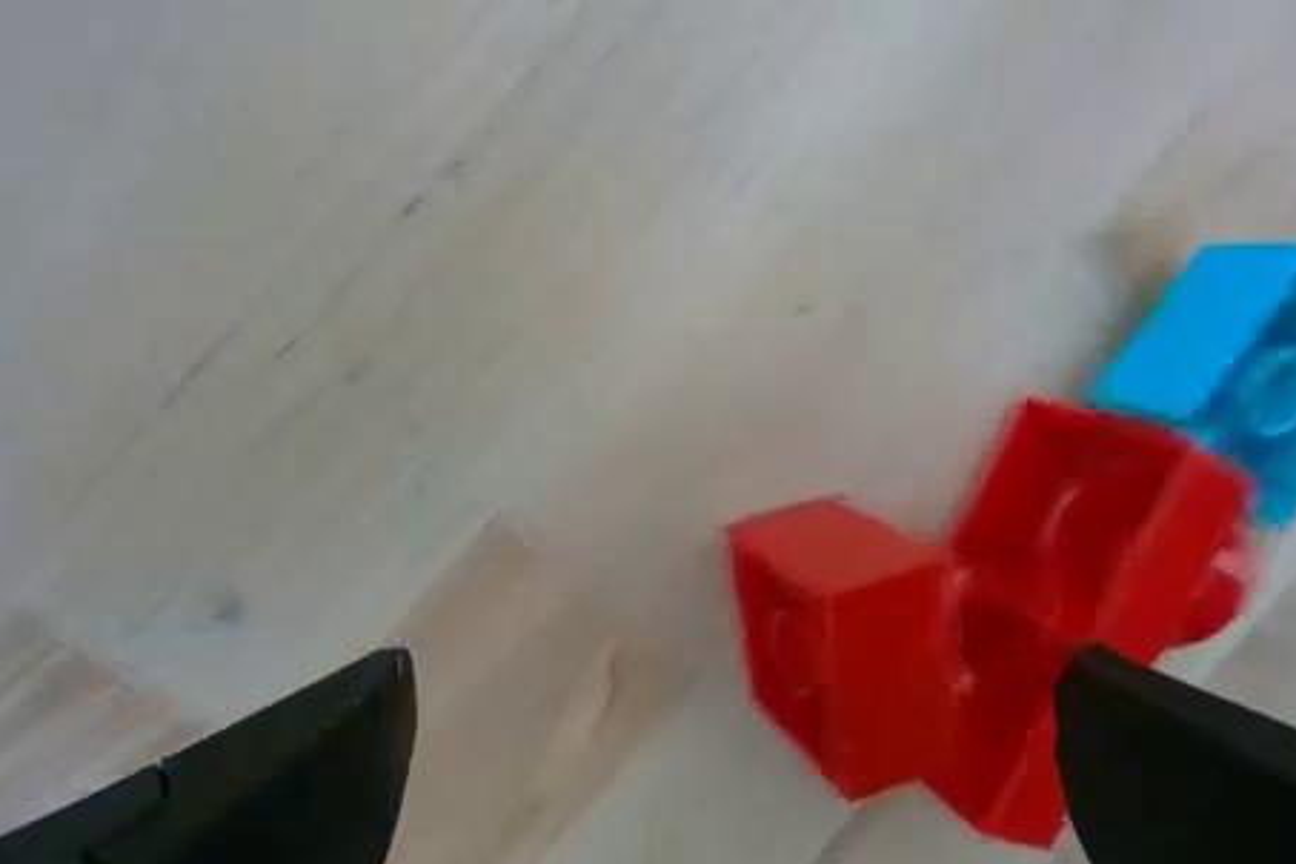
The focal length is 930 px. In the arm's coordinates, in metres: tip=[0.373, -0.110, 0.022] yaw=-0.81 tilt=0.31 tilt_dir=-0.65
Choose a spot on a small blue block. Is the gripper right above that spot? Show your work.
Small blue block: at (1254, 356)
Spot straight below the gripper: (646, 583)
Gap right in the image: about 0.088 m
Gap up in the image: about 0.033 m
Image right, in the arm's axes = (cos(yaw), sin(yaw)) = (cos(-0.81), sin(-0.81)) = (0.689, -0.724)
Image up, in the arm's axes = (-sin(yaw), cos(yaw)) = (0.724, 0.689)
Move = gap right * image right + gap up * image up = 0.088 * (0.689, -0.724) + 0.033 * (0.724, 0.689) = (0.085, -0.041) m
Goal = tip + move = (0.373, -0.110) + (0.085, -0.041) = (0.458, -0.151) m
Length of the move = sqrt(0.085^2 + (-0.041)^2) = 0.094 m
Lined up (within 0.02 m)? 0.094 >= 0.02, so no
